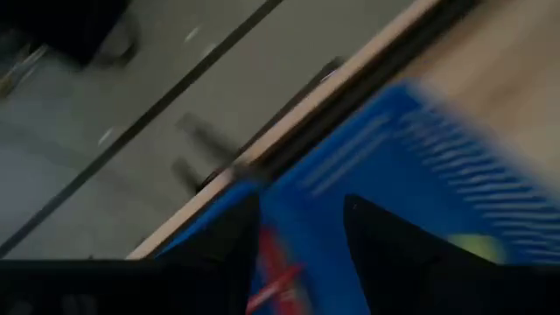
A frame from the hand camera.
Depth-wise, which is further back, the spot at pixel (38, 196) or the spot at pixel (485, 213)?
Between the spot at pixel (485, 213) and the spot at pixel (38, 196), the one that lies farther from the camera is the spot at pixel (38, 196).
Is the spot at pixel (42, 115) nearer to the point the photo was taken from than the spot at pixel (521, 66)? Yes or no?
No.
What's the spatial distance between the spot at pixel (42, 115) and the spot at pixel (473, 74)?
distance from the spot at pixel (42, 115) to the spot at pixel (473, 74) is roughly 2.23 m
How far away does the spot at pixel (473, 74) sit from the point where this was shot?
The spot at pixel (473, 74) appears at a camera distance of 0.21 m.
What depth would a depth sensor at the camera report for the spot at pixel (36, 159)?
The depth of the spot at pixel (36, 159) is 1.64 m.
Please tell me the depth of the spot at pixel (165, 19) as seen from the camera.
Looking through the camera, the spot at pixel (165, 19) is about 1.62 m away.
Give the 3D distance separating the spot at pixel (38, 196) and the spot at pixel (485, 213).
Between the spot at pixel (38, 196) and the spot at pixel (485, 213), the distance is 2.01 m.
